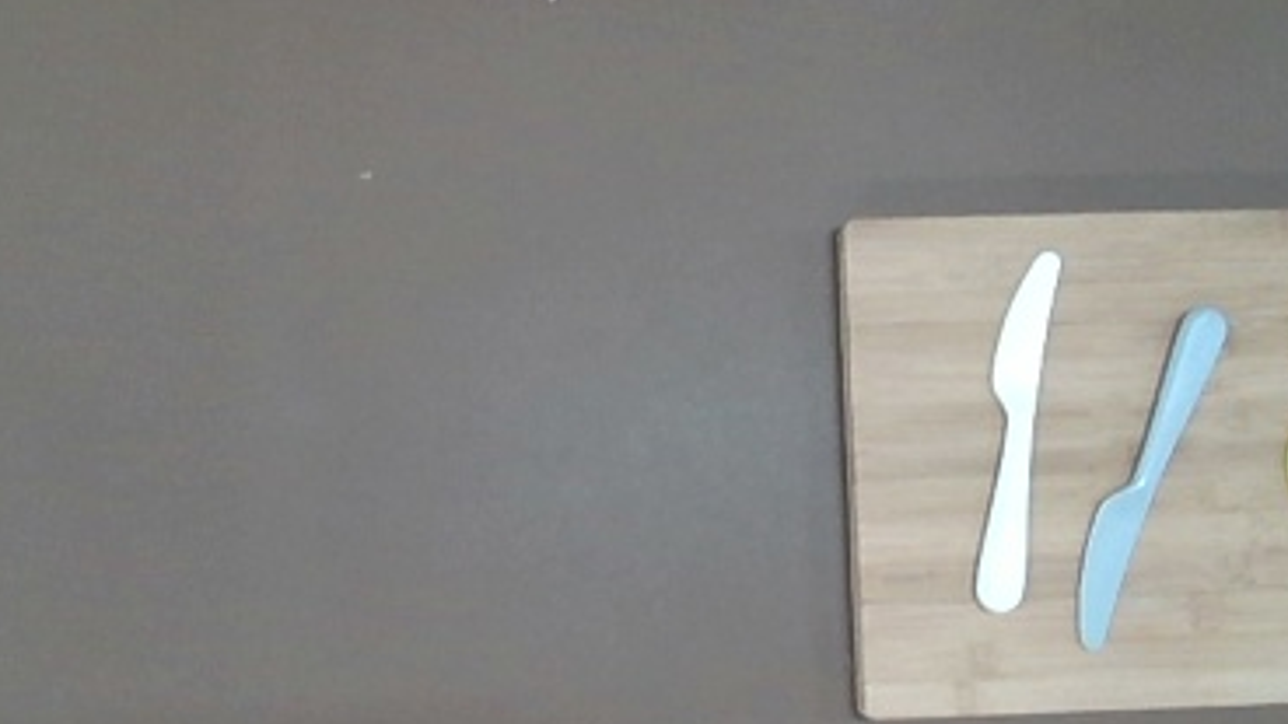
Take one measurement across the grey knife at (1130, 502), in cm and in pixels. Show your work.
Physical span ≈ 16.6 cm
Edges: (1079, 630), (1209, 309)
Apparent span = √((1209 − 1079)² + (630 − 309)²) = 346 px
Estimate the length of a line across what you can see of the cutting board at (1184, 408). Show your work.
Physical span ≈ 23.5 cm
Edges: (1177, 215), (1196, 705)
Apparent span = √((1196 − 1177)² + (705 − 215)²) = 490 px
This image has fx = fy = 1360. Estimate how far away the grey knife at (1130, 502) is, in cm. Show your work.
Distance from the camera = focal length × physical span / apparent span = 1360 × 16.6 / 346 = 65.2 cm
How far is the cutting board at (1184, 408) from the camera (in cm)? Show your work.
Distance from the camera = focal length × physical span / apparent span = 1360 × 23.5 / 490 = 65.2 cm
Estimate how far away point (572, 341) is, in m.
0.653
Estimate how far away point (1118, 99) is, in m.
0.666
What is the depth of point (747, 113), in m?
0.661
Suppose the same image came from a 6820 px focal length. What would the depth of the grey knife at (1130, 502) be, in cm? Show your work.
Distance from the camera = focal length × physical span / apparent span = 6820 × 16.6 / 346 = 327.2 cm
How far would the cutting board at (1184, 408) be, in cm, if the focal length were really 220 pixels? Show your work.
Distance from the camera = focal length × physical span / apparent span = 220 × 23.5 / 490 = 10.6 cm
